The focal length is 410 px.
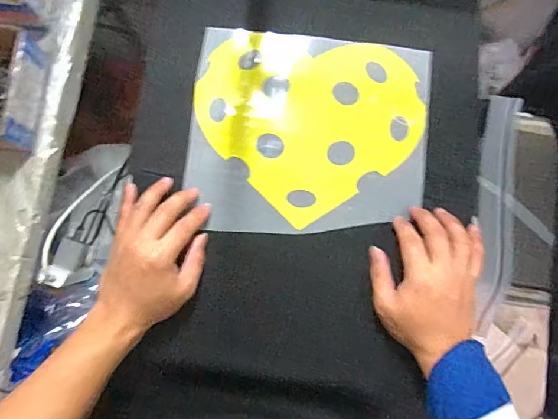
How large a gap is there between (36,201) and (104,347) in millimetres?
326

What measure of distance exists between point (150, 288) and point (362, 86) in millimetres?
335

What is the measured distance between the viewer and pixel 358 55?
0.50 meters

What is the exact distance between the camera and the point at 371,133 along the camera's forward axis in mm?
487

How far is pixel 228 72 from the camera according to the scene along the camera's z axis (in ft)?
1.59

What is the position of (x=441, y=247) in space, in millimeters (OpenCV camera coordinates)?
(166, 38, 422)

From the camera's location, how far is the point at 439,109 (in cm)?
49.7

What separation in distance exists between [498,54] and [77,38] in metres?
1.00

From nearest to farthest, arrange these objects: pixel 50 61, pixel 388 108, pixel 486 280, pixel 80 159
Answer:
1. pixel 388 108
2. pixel 486 280
3. pixel 50 61
4. pixel 80 159

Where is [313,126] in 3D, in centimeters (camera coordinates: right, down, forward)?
(4.1, -10.0, 48.6)

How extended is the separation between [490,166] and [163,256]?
17.92 inches

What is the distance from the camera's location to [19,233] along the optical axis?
58.8 cm

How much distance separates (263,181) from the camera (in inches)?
18.45

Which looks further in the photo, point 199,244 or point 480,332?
point 480,332

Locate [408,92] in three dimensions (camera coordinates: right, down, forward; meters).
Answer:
(0.156, -0.140, 0.491)

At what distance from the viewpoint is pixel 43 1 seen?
608mm

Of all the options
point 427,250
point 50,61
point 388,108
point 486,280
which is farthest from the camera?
point 50,61

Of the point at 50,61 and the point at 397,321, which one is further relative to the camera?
the point at 50,61

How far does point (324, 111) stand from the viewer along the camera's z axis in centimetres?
49.0

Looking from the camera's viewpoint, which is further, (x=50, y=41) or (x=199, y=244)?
(x=50, y=41)

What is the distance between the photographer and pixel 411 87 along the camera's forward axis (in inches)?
19.32

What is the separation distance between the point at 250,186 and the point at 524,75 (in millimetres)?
509

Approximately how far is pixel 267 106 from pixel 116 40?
51.8 centimetres
